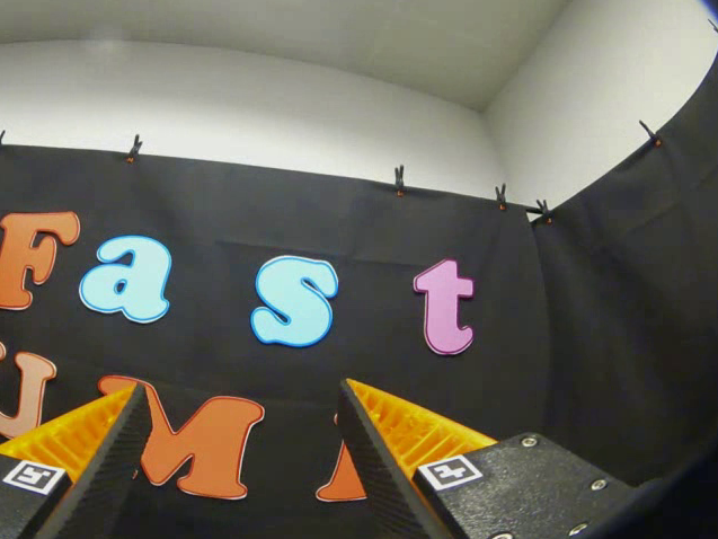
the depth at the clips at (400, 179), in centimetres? 103.5
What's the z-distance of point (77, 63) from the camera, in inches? 62.6
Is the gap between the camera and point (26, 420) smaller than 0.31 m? No
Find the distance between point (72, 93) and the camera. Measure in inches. 59.7
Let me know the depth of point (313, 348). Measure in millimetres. 740
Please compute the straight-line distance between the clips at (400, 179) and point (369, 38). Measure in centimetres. 175.2
